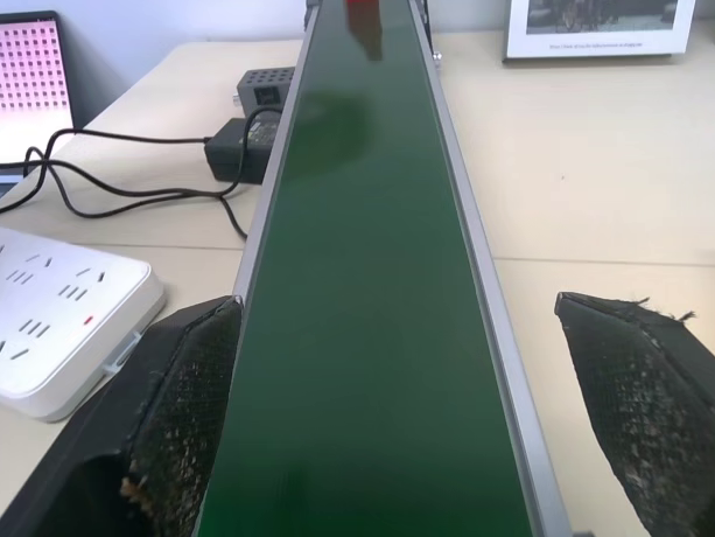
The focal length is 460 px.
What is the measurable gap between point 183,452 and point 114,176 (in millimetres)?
386

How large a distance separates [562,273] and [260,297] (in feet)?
0.579

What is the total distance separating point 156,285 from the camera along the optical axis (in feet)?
0.862

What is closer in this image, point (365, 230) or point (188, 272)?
point (365, 230)

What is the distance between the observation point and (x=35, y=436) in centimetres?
22.2

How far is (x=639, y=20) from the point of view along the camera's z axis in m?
0.432

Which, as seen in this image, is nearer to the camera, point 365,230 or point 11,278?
point 365,230

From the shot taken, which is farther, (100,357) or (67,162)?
(67,162)

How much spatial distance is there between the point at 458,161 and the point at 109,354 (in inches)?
7.97

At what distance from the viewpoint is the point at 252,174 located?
35.3 cm

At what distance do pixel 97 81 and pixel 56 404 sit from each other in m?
0.641

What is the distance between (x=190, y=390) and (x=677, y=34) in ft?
1.779

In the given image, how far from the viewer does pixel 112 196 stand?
14.67 inches

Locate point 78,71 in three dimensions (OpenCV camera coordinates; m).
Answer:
(-0.416, -0.294, 0.685)

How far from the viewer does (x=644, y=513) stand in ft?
0.237

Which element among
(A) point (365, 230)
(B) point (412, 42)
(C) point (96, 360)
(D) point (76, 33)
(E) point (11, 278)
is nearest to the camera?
(A) point (365, 230)

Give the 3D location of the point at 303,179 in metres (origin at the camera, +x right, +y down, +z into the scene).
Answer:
(-0.027, -0.045, 0.233)

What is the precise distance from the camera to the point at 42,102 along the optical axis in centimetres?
68.5

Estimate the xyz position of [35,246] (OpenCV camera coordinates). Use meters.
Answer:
(-0.201, -0.013, 0.288)

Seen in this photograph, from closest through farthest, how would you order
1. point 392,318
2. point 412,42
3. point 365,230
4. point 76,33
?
1. point 392,318
2. point 365,230
3. point 412,42
4. point 76,33

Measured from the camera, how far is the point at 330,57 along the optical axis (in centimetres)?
34.9

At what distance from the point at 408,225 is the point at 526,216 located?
13.4cm

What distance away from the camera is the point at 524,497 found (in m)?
0.118
